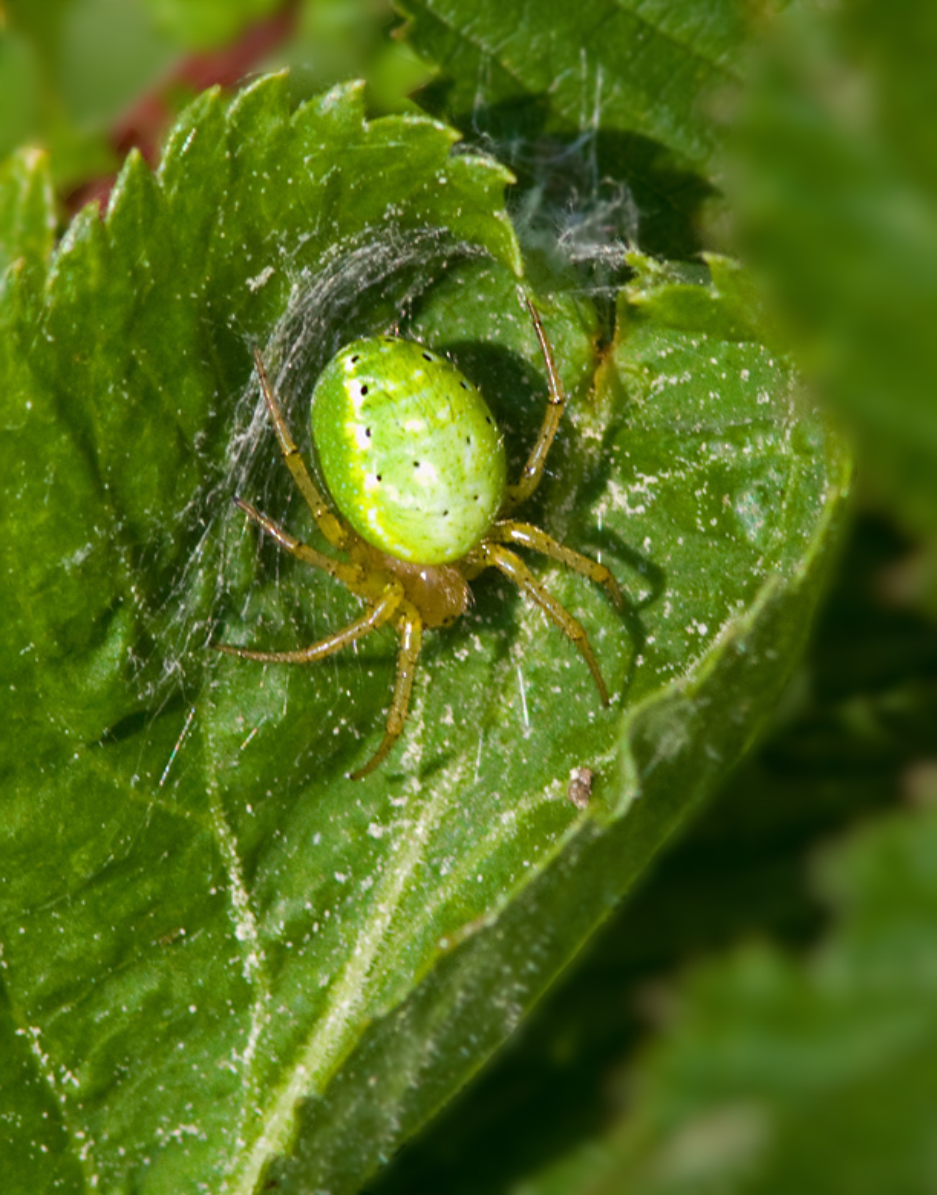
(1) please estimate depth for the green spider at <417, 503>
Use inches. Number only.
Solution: 2.1
